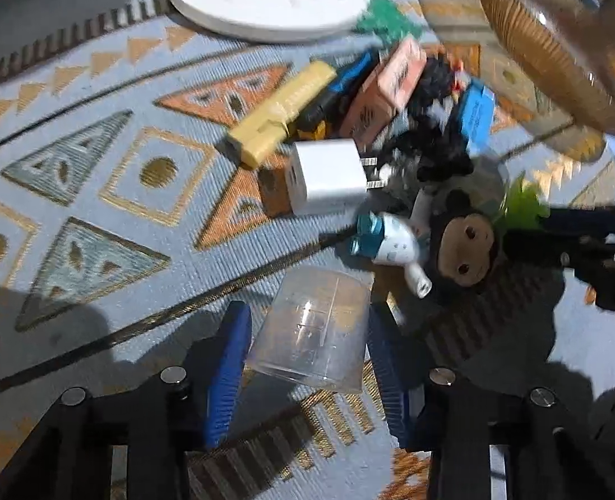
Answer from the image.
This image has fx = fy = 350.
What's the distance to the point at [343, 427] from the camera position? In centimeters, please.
About 13.9 cm
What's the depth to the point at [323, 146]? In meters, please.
About 0.146 m
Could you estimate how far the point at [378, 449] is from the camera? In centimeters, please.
About 13.9 cm
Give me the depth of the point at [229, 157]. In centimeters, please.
About 16.4 cm
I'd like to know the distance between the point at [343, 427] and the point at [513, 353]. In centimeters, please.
About 10.8 cm
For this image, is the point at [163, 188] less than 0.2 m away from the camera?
Yes
